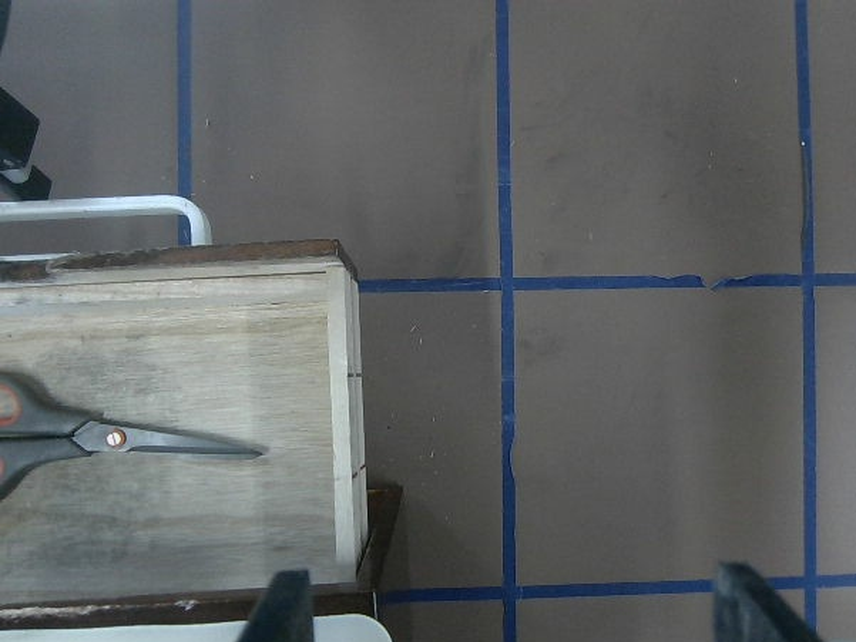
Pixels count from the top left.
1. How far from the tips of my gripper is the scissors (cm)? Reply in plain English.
Distance from the fingertips to the scissors: 32.0 cm.
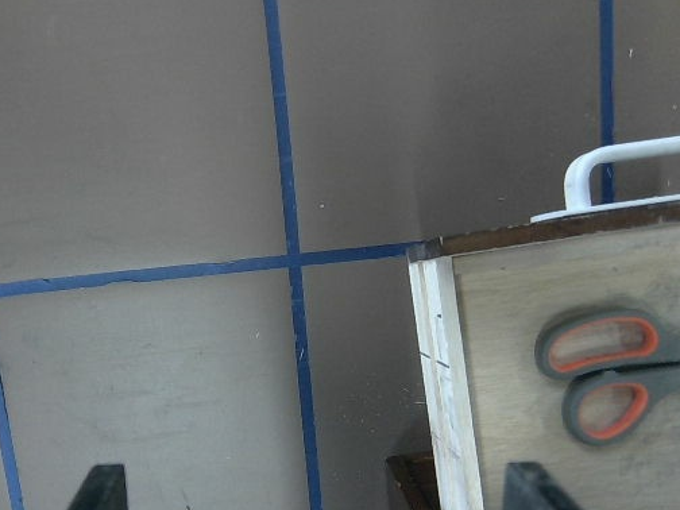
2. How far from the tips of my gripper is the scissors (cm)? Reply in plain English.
Distance from the fingertips to the scissors: 28.3 cm.
